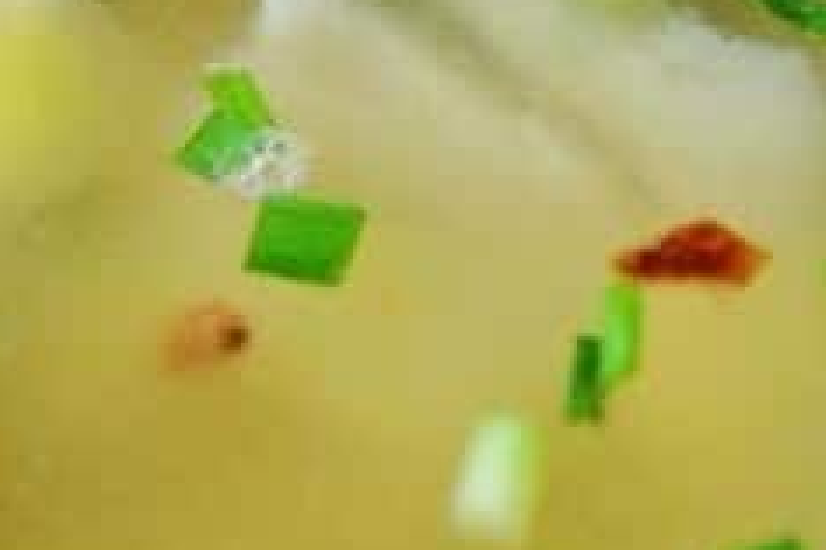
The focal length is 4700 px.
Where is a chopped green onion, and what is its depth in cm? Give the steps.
Location: (498, 481)
Opposite edges: (488, 544), (512, 415)
Size in the image = √((512 - 488)² + (544 - 415)²) = 131 px
Real size ≈ 1.0 cm
Distance from the camera = focal length × real size / size in the image = 4700 × 1.0 / 131 = 35.9 cm
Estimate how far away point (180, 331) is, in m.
0.38
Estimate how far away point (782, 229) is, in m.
0.39
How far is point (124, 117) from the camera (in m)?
0.40
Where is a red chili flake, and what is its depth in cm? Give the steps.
Location: (694, 253)
Opposite edges: (617, 257), (768, 253)
Size in the image = √((768 - 617)² + (257 - 253)²) = 151 px
Real size ≈ 1.2 cm
Distance from the camera = focal length × real size / size in the image = 4700 × 1.2 / 151 = 37.4 cm
